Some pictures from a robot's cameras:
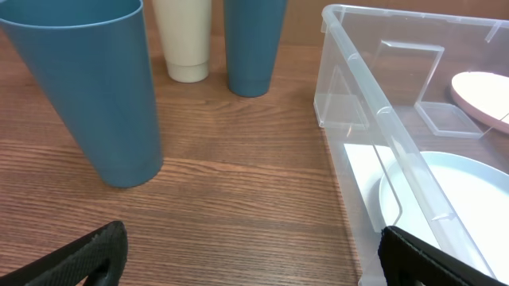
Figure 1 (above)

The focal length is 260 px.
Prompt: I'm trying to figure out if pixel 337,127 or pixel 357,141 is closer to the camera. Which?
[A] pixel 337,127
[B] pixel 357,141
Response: B

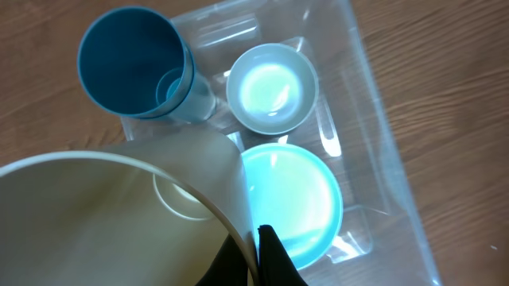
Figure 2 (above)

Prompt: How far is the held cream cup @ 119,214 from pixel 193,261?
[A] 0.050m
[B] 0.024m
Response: A

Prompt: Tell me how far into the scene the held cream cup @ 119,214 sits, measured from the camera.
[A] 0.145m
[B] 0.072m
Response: A

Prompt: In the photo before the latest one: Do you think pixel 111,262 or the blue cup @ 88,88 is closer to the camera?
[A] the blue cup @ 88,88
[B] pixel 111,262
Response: B

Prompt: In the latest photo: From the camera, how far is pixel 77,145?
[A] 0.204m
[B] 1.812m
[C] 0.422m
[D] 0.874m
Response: C

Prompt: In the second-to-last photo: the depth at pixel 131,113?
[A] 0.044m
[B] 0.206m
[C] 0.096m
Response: B

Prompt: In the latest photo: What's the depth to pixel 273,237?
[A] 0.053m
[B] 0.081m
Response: B

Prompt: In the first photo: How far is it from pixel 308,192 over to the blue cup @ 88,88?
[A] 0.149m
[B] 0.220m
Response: B

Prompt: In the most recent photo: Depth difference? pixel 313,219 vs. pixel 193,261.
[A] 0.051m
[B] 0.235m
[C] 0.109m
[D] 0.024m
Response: B

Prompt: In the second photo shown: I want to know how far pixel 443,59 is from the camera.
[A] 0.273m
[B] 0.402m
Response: B

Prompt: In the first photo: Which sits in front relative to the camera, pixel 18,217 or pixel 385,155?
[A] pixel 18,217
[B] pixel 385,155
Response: B

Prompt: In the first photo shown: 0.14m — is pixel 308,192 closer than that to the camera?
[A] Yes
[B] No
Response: B

